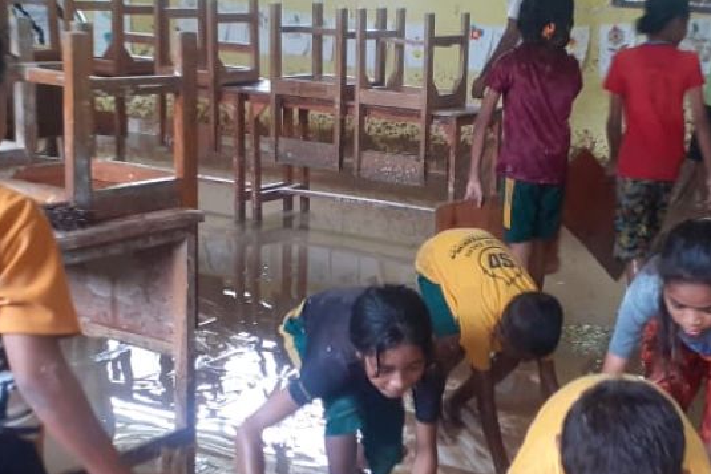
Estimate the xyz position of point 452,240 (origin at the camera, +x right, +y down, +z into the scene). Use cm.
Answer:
(25, 1, 276)

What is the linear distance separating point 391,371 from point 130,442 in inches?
42.2

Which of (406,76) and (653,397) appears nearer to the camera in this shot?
(653,397)

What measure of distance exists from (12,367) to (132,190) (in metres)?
1.11

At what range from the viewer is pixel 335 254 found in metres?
4.92

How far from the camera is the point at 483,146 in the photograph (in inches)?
146

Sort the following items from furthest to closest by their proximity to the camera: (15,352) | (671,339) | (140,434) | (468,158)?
(468,158)
(140,434)
(671,339)
(15,352)

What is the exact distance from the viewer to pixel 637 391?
55.1 inches

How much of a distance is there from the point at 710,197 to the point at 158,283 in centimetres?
196

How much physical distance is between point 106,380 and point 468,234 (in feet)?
4.20

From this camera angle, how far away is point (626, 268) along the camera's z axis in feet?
13.5

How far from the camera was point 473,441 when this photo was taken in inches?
119

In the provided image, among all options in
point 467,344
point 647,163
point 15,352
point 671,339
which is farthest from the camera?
point 647,163

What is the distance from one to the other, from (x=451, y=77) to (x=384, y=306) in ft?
14.7

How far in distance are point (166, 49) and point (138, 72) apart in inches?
7.1

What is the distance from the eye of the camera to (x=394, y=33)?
531 centimetres

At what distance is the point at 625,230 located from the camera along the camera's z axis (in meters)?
3.79

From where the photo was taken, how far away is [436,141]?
21.8ft

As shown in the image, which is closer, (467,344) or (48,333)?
(48,333)

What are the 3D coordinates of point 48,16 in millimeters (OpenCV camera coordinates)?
(-1362, -994, 5090)

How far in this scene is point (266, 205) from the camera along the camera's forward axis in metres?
5.89

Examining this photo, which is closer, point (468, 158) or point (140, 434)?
point (140, 434)

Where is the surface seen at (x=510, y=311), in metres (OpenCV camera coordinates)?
(0.35, 0.17, 2.45)
